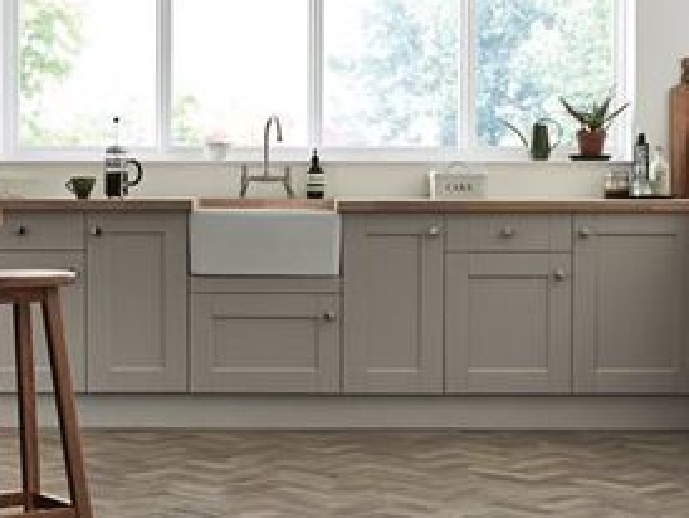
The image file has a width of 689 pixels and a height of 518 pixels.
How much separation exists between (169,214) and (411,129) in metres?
1.33

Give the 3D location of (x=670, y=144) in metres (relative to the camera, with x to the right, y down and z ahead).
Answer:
(1.36, -0.48, 7.18)

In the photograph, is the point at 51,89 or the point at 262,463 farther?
the point at 51,89

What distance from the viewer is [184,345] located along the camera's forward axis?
660 cm

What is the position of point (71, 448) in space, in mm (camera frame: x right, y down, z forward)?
(-605, 421, 3773)

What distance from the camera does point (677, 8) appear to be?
720 cm

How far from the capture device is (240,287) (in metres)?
6.57

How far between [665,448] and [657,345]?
0.55m

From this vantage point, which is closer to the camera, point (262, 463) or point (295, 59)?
point (262, 463)

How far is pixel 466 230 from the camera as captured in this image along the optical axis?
258 inches

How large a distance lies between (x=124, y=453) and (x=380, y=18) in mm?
2412

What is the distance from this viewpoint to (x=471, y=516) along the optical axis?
15.9 ft

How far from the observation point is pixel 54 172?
7189 mm

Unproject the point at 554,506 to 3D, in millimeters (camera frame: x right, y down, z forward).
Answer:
(616, 727, 5024)

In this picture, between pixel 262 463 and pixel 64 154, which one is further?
pixel 64 154

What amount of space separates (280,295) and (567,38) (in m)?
1.82

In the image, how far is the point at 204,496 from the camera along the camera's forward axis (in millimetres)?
5169

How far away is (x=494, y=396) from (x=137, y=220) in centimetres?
155

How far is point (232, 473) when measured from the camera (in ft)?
18.3

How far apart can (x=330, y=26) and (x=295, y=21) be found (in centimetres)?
15

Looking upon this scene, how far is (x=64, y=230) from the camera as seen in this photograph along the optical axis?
6577 millimetres
